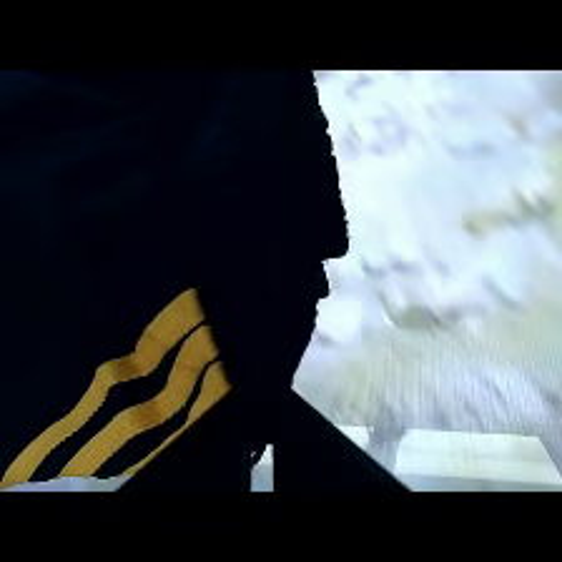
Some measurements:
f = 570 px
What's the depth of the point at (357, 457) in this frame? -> I'd say 115 mm.
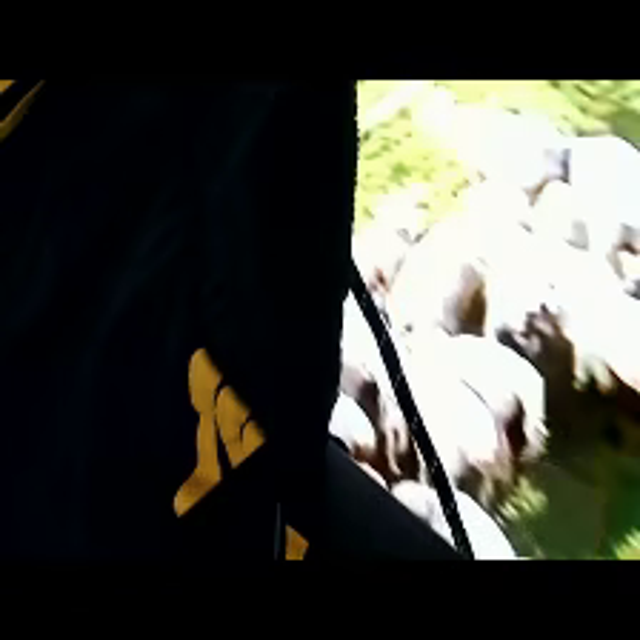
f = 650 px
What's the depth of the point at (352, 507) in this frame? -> I'd say 121 mm.
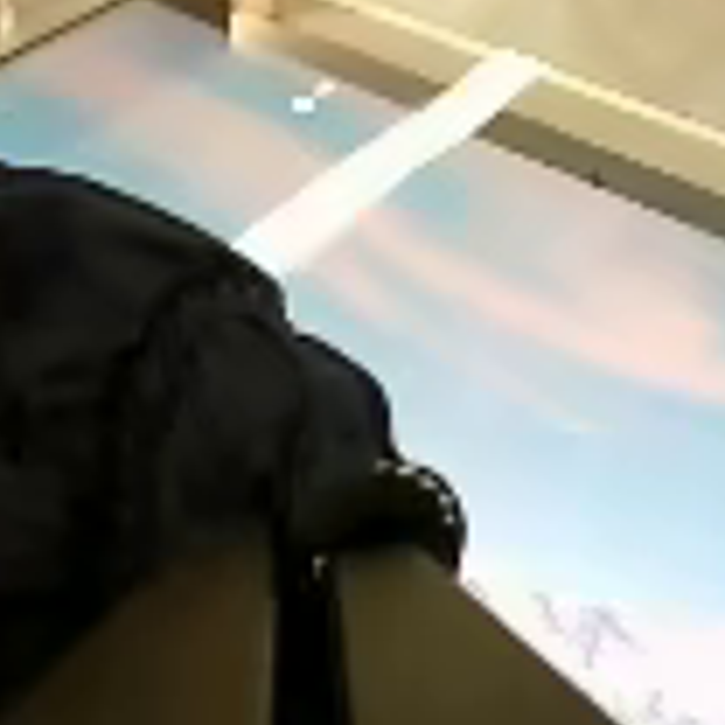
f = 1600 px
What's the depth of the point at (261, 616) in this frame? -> I'd say 133 mm.
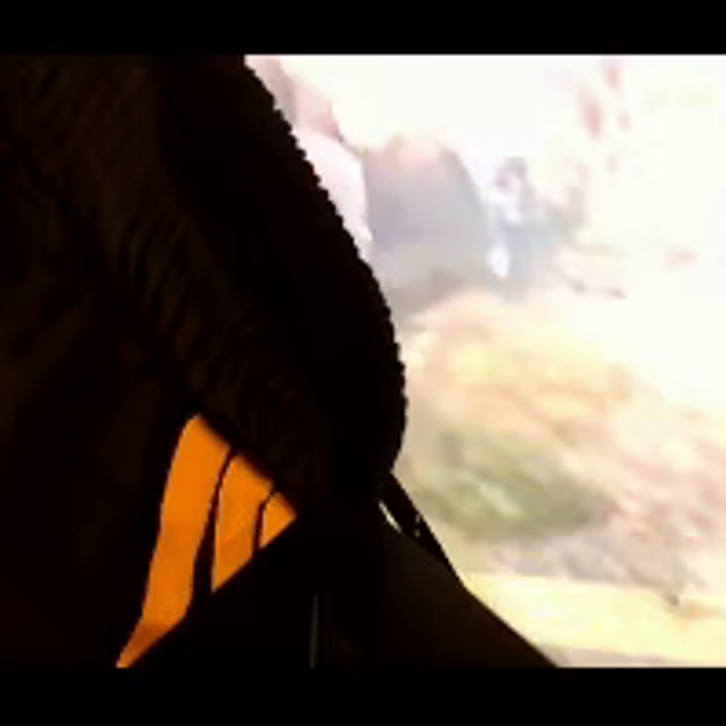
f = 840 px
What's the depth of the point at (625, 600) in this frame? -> I'd say 165 mm.
